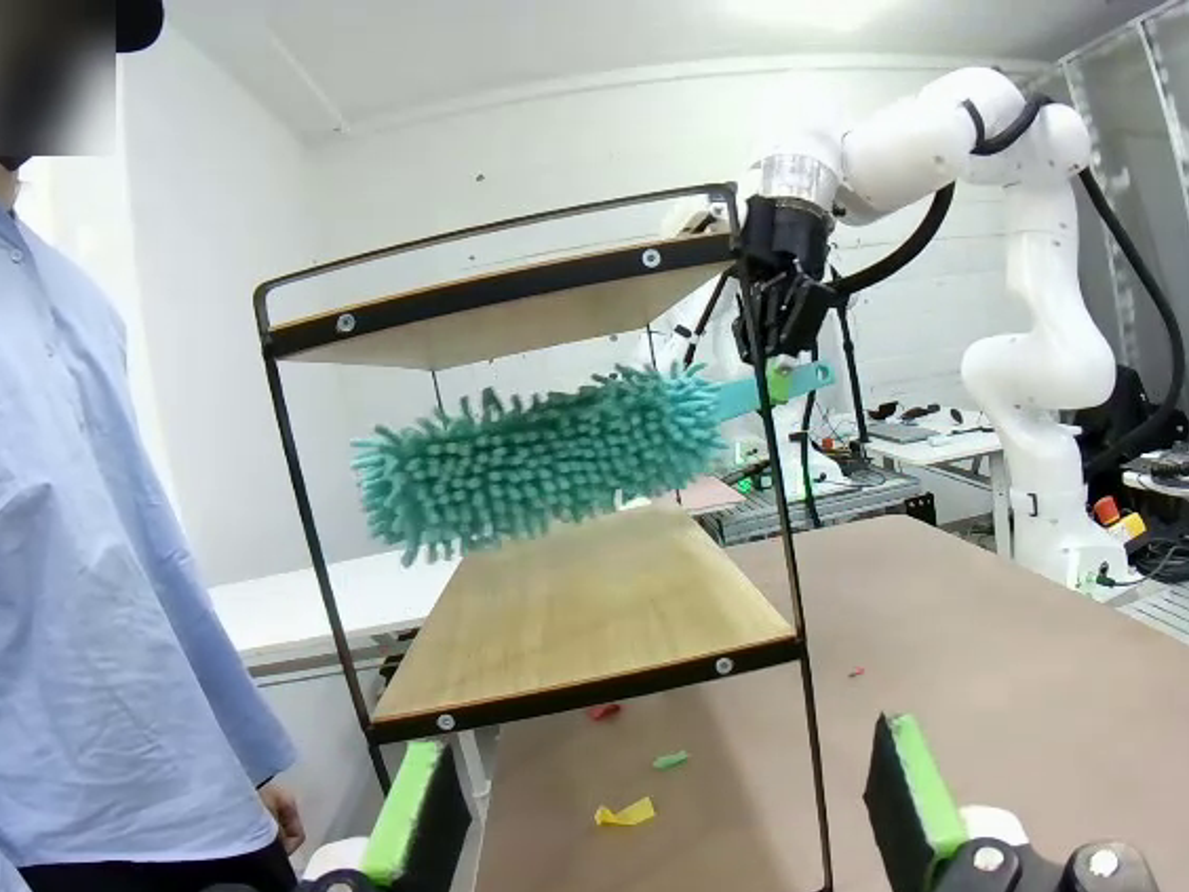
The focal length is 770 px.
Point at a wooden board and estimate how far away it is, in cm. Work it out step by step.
Position in the image: (625, 599)
Edges: (410, 651), (745, 577)
Span in the image = √((745 − 410)² + (651 − 577)²) = 343 px
Real span ≈ 19.2 cm
Depth = focal length × real span ÷ span in the image = 770 × 19.2 ÷ 343 = 43.1 cm
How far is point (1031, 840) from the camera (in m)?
0.362
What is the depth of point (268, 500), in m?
2.369
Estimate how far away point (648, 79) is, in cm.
347.0
